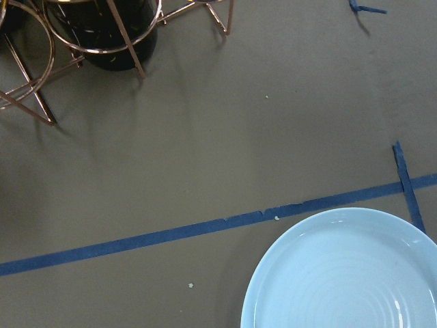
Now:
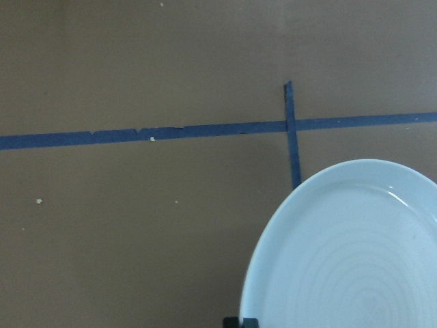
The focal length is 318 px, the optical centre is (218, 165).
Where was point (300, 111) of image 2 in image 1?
[414, 169]
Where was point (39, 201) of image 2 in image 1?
[191, 285]
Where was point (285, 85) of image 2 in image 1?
[393, 146]
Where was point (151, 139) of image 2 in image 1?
[276, 218]
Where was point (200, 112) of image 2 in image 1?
[315, 186]
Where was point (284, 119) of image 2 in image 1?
[398, 180]
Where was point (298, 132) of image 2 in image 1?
[415, 191]
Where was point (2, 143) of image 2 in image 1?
[157, 238]
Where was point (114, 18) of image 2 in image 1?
[230, 117]
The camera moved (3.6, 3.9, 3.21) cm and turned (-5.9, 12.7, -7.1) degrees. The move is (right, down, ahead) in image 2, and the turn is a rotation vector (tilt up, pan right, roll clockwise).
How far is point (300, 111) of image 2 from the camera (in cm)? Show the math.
Match in image 1: (414, 169)
Lens distortion: small
Corrected for the turn = (414, 169) rotated by (5.9, -12.7, 7.1) degrees = (328, 155)
Disparity in y = 155 - 111 = 44 px
Pixels from centre = 155 - 165 = -10 px
Depth = (focal length * move down - pixels from centre * move ahead) / disparity = (318 * 3.9 - (-10) * 3.21) / 44 = (1240.2 - (-32.1)) / 44 = 1272.3 / 44 = 28.9 cm
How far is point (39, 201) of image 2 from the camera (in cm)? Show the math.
Match in image 1: (191, 285)
Lens distortion: small
Corrected for the turn = (191, 285) rotated by (5.9, -12.7, 7.1) degrees = (106, 245)
Disparity in x = 106 - 39 = 67 px
Pixels from centre = 106 - 218 = -112 px
Depth = (focal length * move right - pixels from centre * move ahead) / disparity = (318 * 3.6 - (-112) * 3.21) / 67 = (1144.8 - (-359.52)) / 67 = 1504.32 / 67 = 22.5 cm
